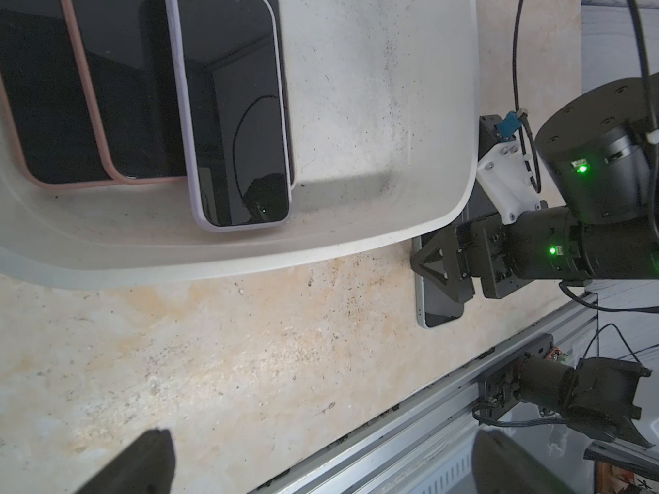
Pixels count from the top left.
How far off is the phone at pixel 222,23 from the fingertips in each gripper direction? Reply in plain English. The fingertips will meet the phone at pixel 222,23 after a gripper-frame move of 2.2 in to the left, 4.5 in up and 7.3 in forward.
